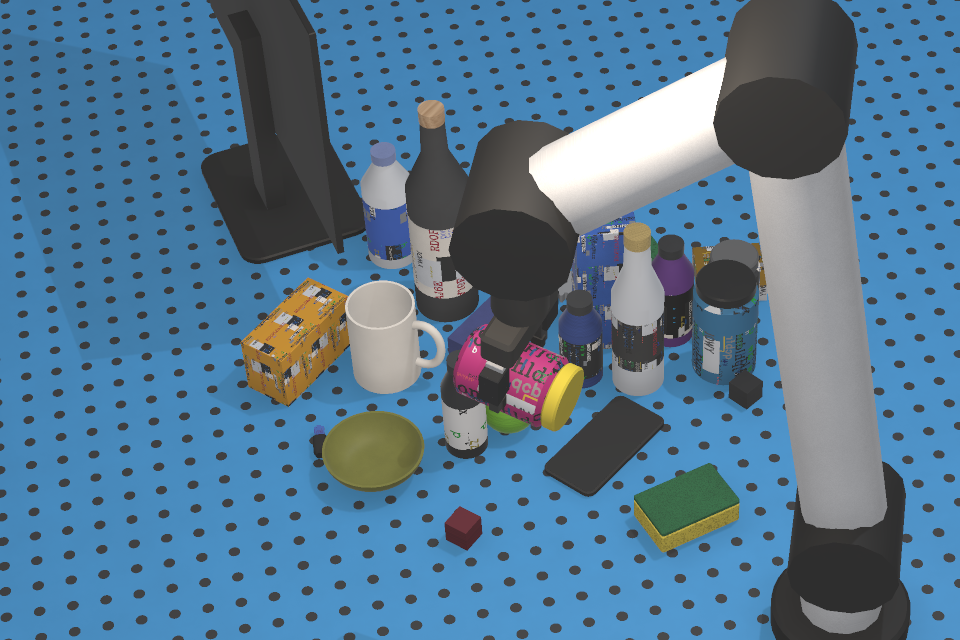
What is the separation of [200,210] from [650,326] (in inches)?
26.08

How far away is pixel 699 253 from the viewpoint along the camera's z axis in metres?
2.79

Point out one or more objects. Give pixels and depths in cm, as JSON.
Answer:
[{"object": "phone", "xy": [604, 446], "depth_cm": 260.0}, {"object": "bottle", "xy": [386, 209], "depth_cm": 276.6}]

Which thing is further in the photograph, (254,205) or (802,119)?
(254,205)

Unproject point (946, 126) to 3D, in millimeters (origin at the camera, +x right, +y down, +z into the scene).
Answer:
(601, -249, 2970)

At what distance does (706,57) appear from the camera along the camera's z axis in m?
3.10

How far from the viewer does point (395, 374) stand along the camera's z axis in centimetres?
266.7

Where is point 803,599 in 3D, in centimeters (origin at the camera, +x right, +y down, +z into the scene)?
(33.3, 28.8, 237.5)

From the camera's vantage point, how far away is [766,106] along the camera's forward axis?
1872 millimetres

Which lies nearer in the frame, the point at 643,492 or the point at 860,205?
the point at 643,492

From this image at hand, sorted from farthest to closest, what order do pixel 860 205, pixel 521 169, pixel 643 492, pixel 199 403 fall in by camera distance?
pixel 860 205, pixel 199 403, pixel 643 492, pixel 521 169

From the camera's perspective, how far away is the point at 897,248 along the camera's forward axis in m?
2.81

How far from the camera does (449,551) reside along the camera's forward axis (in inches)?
99.02

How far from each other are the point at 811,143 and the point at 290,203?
3.761 ft

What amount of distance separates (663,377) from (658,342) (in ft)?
0.24

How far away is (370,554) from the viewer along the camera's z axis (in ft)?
8.26

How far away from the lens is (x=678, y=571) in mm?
2479

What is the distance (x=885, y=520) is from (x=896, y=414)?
1.214 ft
